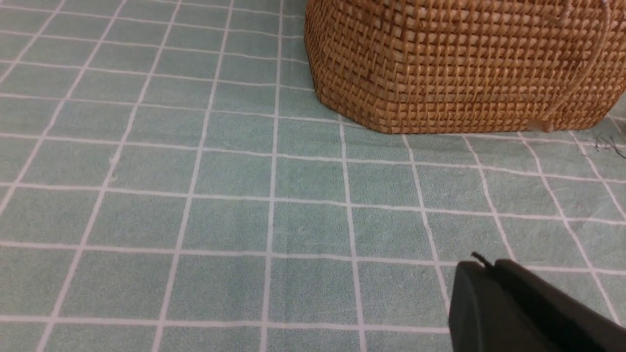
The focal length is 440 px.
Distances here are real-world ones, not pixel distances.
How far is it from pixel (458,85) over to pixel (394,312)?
15.7 centimetres

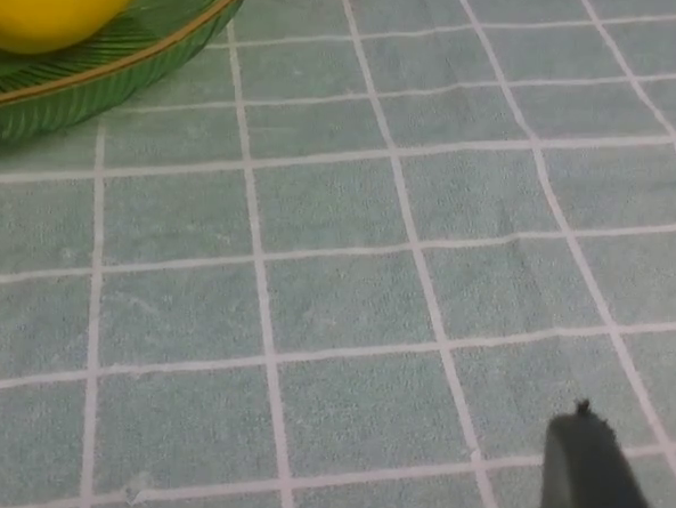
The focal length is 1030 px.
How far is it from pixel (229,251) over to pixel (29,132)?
8.0 centimetres

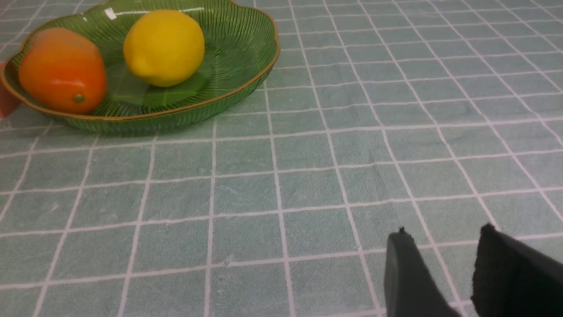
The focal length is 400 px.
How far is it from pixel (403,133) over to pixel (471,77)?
12.5 centimetres

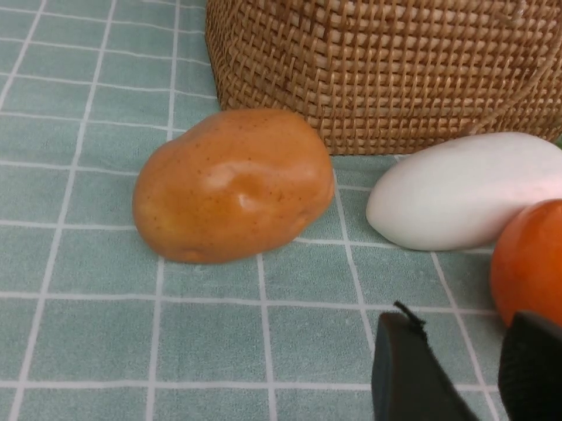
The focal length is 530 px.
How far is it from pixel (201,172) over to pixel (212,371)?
8.1 centimetres

